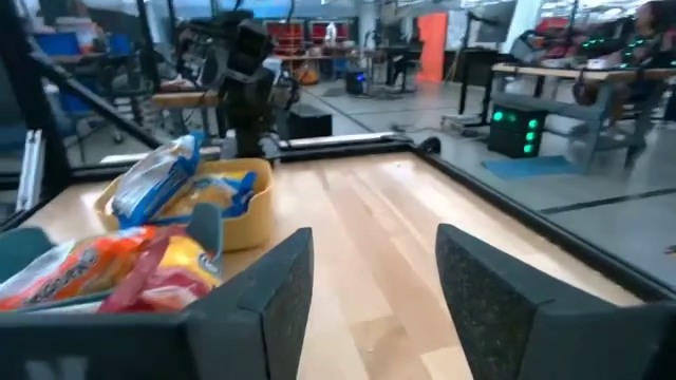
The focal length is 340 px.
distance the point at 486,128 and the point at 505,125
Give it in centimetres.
Somewhere around 60.5 cm.
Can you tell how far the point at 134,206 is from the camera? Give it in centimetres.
Looks like 38.3 cm.
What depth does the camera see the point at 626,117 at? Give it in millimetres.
Its depth is about 2975 mm.
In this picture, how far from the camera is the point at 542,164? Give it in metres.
Approximately 3.038 m.
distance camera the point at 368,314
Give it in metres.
Close to 0.331 m.
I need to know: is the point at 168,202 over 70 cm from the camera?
no
